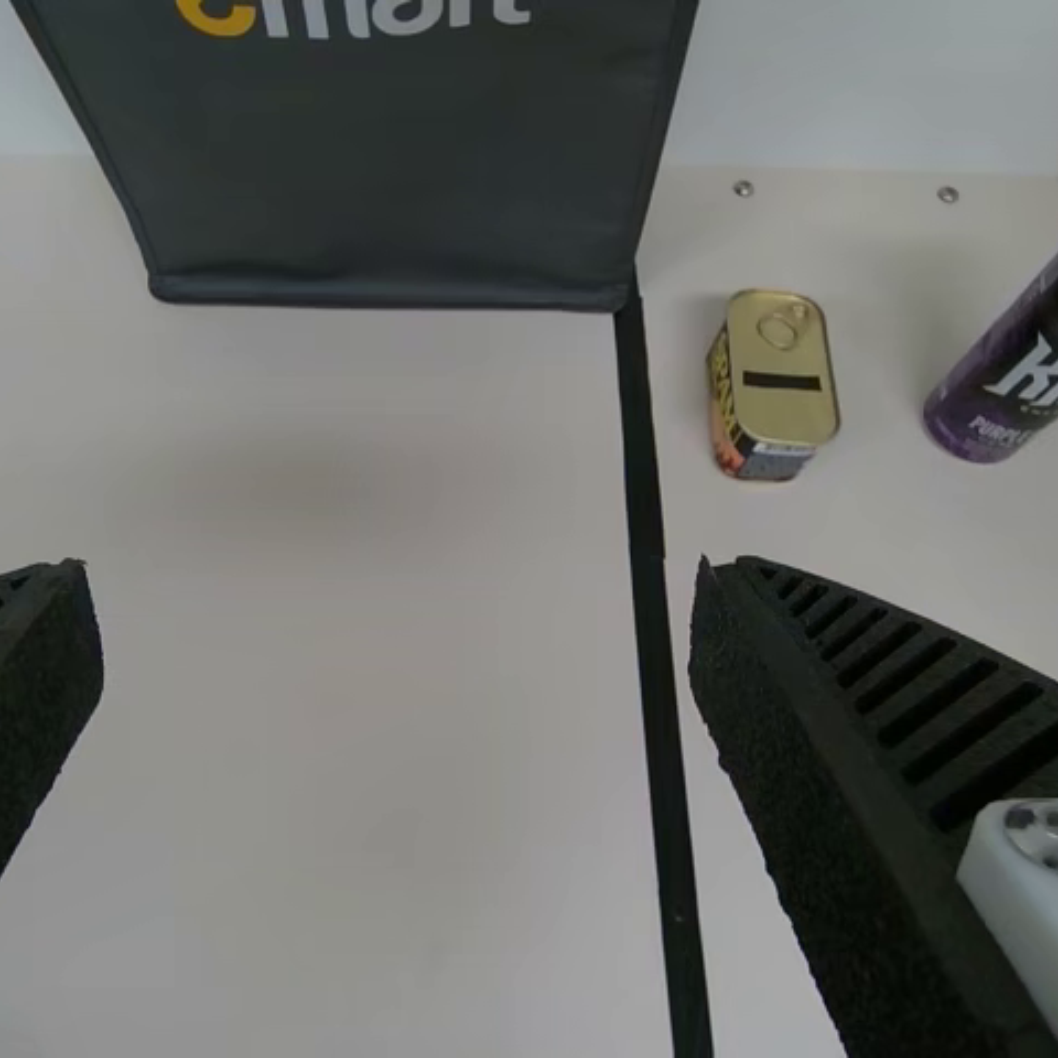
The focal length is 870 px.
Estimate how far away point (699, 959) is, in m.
0.39
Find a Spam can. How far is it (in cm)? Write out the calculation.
Pixel: (768, 362)
Edges: (768, 291), (777, 478)
Size in the image = √((777 - 768)² + (478 - 291)²) = 187 px
Real size ≈ 10.9 cm
Depth = focal length · real size / size in the image = 870 · 10.9 / 187 = 50.7 cm
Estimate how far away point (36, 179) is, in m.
0.59
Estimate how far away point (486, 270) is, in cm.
52.0
